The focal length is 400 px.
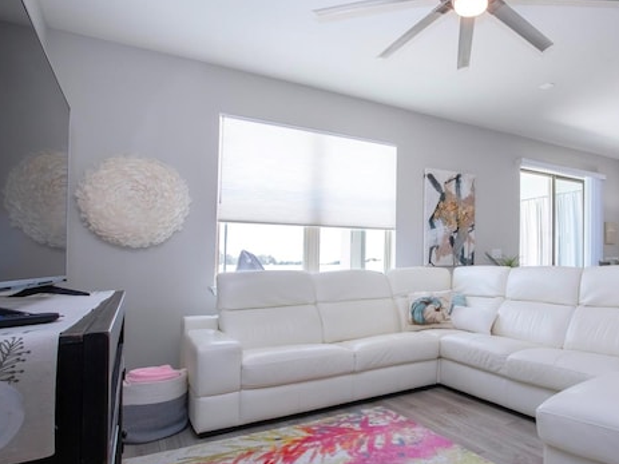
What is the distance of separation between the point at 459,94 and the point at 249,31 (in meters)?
2.23

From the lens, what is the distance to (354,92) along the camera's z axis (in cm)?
411

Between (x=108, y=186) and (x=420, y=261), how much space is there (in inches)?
125

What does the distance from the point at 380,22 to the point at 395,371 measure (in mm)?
2586

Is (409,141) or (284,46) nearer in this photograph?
(284,46)

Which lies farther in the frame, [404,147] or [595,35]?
[404,147]

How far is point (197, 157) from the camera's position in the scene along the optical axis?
11.5 feet

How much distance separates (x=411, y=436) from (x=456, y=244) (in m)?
2.85

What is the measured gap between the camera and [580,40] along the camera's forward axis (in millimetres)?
2805

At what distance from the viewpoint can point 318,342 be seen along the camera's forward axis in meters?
3.29

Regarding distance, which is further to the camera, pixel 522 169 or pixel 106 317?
pixel 522 169

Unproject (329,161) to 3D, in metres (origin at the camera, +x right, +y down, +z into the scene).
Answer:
(0.22, -0.72, 4.07)

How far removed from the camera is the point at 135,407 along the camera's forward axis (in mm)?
2533

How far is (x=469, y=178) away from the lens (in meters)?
4.90

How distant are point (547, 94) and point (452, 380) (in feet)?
9.76

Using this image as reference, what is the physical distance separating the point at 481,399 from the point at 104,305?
2.75 meters

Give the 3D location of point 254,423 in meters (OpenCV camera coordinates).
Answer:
(-0.34, 1.25, 2.68)

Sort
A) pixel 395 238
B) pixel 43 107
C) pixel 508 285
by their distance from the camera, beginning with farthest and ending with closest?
pixel 395 238 > pixel 508 285 > pixel 43 107

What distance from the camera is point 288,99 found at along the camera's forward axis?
12.7 ft

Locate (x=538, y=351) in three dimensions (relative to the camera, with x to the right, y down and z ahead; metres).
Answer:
(1.62, 0.84, 2.70)

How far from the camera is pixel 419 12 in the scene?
2648 mm

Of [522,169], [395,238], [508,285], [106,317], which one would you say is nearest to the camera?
[106,317]

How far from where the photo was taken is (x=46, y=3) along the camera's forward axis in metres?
2.79
